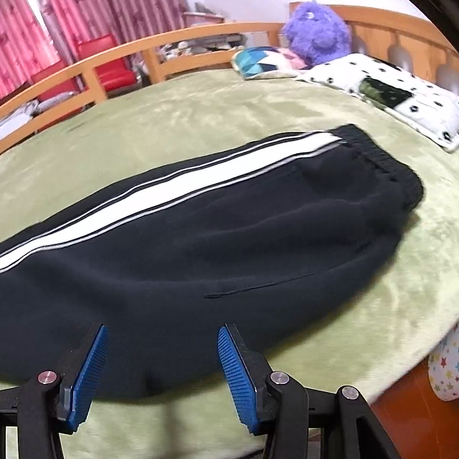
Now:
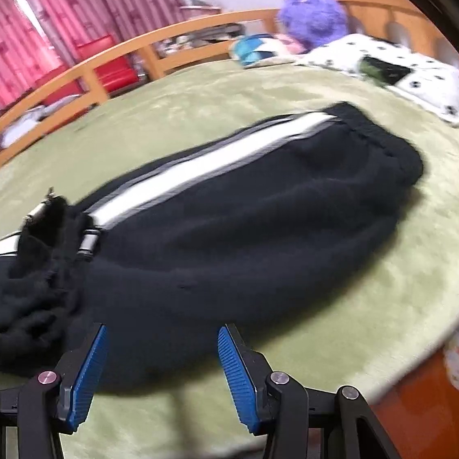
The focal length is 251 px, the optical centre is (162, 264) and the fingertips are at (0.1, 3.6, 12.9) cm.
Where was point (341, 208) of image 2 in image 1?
[347, 228]
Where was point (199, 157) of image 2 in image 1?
[209, 167]
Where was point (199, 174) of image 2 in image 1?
[209, 184]
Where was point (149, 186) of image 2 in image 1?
[157, 191]
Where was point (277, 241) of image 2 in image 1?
[286, 255]
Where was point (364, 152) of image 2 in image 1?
[370, 176]
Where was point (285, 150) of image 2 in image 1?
[292, 167]
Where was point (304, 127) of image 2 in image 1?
[312, 146]
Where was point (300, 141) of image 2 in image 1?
[307, 160]
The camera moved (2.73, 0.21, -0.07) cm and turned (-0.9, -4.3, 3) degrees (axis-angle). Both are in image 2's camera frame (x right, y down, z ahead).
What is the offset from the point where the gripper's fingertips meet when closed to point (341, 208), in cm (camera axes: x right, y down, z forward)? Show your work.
Match in image 1: (347, 228)
Lens distortion: too large to triangulate
Estimated depth ≈ 16.6 cm
Right of the camera ≈ 14.9 cm
Down from the camera ≈ -4.6 cm
From the fingertips = (right, down, depth) − fingertips = (14.9, -4.6, 16.6) − (0.1, 3.6, 12.9) = (14.8, -8.2, 3.7) cm
Would the fingertips close on that exact spot? no
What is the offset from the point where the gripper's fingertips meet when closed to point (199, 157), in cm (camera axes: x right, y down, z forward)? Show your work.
Match in image 1: (209, 167)
Lens distortion: small
Without the rotation = (209, 167) rotated by (0.9, 4.3, -3) degrees = (224, 158)
Disparity in x = 224 − 199 = 25 px
Pixels from centre = 224 − 162 = 62 px
Depth = (focal length × move right − pixels from centre × move ahead) ÷ disparity = (251 × 2.73 − 62 × (-0.07)) ÷ 25 = (685.23 − (-4.34)) ÷ 25 = 689.57 ÷ 25 = 27.6 cm
Right of the camera ≈ 4.5 cm
Down from the camera ≈ -12.7 cm
From the fingertips = (right, down, depth) − fingertips = (4.5, -12.7, 27.6) − (0.1, 3.6, 12.9) = (4.4, -16.3, 14.7) cm
Would the fingertips close on that exact spot? no
